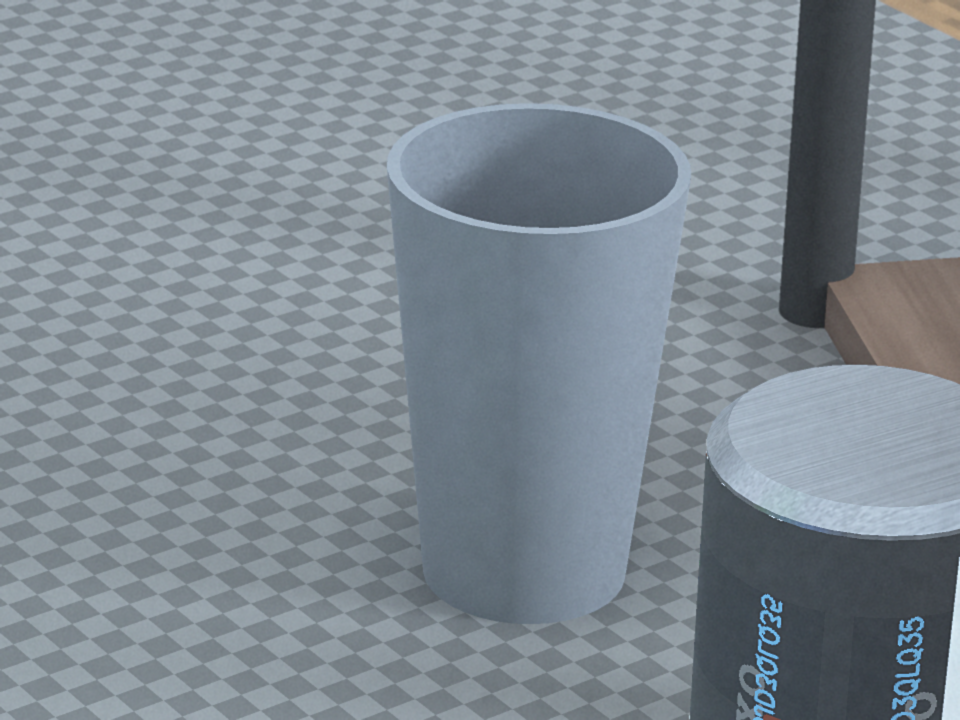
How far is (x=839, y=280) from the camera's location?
1.08m

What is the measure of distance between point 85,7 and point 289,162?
0.13 m

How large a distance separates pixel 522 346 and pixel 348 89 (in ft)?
1.08

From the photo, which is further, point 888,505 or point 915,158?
point 915,158

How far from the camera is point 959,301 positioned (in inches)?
42.34

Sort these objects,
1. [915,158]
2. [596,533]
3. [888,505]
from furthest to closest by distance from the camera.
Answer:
[915,158] → [596,533] → [888,505]

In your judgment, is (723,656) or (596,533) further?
(596,533)

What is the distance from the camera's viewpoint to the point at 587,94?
122.4 centimetres

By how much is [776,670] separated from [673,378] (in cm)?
28.8

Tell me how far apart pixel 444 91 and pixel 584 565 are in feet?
1.02

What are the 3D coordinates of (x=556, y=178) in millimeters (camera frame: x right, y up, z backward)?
(18, 44, -955)

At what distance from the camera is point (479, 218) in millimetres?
956

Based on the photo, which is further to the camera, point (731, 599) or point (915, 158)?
point (915, 158)

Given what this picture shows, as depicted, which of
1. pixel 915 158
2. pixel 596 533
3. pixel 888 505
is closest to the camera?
pixel 888 505

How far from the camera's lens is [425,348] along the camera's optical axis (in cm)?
92.1

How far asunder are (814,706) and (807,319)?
321 millimetres

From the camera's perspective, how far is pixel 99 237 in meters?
1.13

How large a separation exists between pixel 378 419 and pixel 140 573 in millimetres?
98

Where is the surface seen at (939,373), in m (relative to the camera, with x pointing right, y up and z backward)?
(0.120, -0.004, -1.038)

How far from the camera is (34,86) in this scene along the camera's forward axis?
1.22 m

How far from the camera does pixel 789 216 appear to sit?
3.545 ft

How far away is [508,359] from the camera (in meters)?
0.91

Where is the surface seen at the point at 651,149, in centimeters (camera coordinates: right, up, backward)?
(4.1, 5.0, -93.7)
